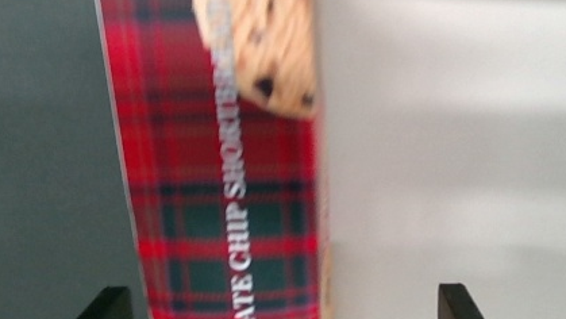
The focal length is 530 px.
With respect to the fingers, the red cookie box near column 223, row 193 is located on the left.
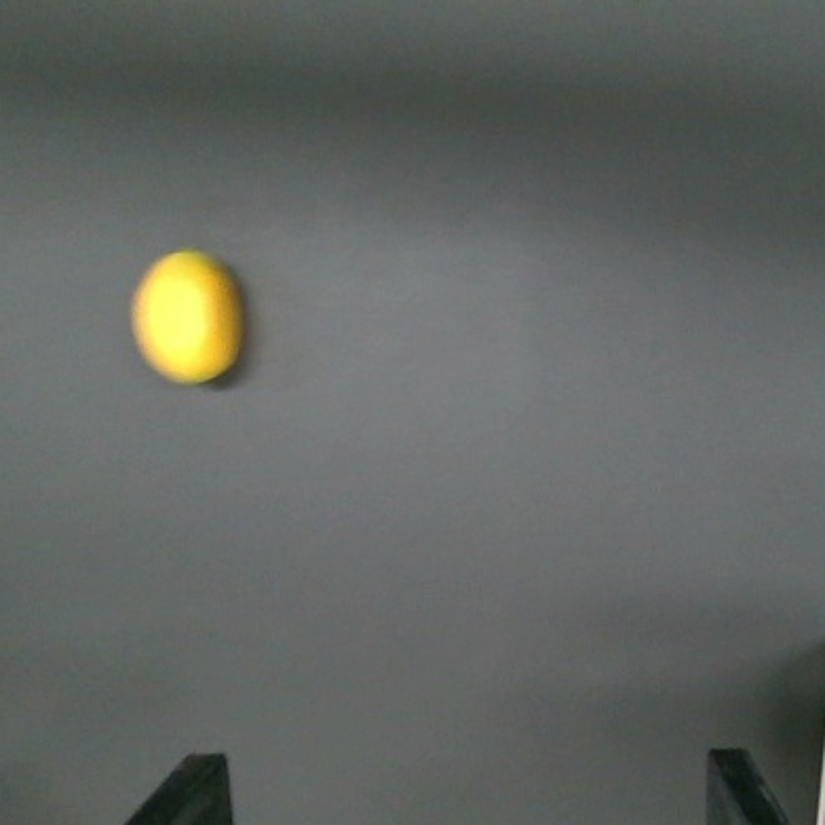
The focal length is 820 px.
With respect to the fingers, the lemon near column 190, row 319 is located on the left.
